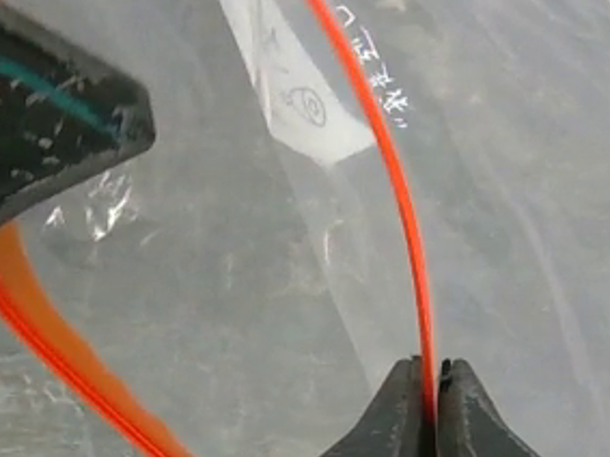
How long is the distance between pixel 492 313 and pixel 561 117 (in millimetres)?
81

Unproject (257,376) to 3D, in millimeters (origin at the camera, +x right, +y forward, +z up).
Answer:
(-15, 283, -49)

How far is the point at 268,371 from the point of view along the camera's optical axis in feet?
0.930

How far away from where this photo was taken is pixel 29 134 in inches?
5.57

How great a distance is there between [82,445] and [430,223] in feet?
0.445

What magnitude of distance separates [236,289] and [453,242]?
0.258 feet

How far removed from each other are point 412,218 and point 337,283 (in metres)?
0.036

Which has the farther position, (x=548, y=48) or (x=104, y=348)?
(x=548, y=48)

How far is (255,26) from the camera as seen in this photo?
0.301 m

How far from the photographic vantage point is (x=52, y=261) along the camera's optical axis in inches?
10.99

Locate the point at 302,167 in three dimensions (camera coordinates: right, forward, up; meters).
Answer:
(0.000, 0.296, 0.021)

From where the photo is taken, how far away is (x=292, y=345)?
28.6 cm

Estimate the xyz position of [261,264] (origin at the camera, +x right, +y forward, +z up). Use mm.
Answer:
(-14, 289, -12)

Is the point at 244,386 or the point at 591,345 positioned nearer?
the point at 244,386

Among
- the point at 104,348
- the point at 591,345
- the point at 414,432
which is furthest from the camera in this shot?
the point at 591,345

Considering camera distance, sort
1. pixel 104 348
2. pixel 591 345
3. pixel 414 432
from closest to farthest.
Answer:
pixel 414 432
pixel 104 348
pixel 591 345

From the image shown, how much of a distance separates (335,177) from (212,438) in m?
0.097

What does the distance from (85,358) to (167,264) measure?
0.127 ft

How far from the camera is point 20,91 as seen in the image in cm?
13.9

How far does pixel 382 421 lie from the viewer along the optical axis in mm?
111

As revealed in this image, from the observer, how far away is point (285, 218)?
292 mm

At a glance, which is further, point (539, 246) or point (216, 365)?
point (539, 246)

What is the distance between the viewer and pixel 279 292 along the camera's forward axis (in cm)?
28.8
